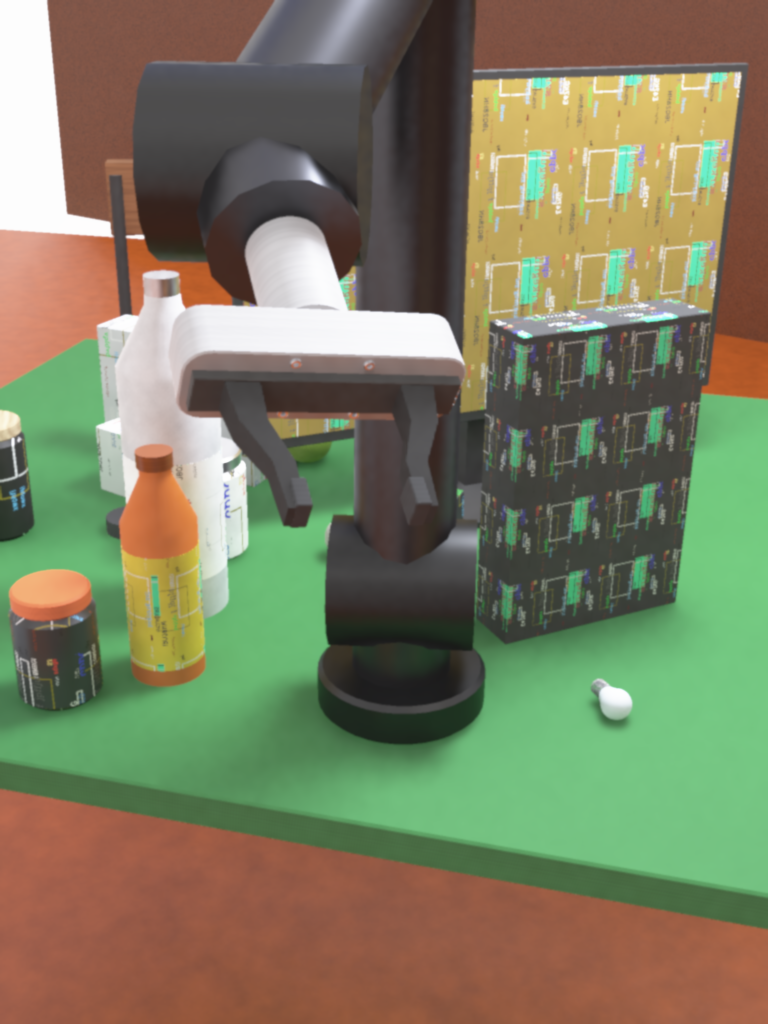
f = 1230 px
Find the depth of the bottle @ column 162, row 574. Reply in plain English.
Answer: It's 98.2 cm away.
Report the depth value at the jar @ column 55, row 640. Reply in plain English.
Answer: Approximately 95.8 cm.
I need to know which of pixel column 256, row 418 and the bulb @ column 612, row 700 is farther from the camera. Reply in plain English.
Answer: The bulb @ column 612, row 700 is the more distant one.
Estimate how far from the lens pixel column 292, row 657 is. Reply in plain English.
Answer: It's roughly 107.0 cm from the lens.
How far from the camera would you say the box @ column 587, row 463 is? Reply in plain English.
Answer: I'd estimate 105.6 cm.
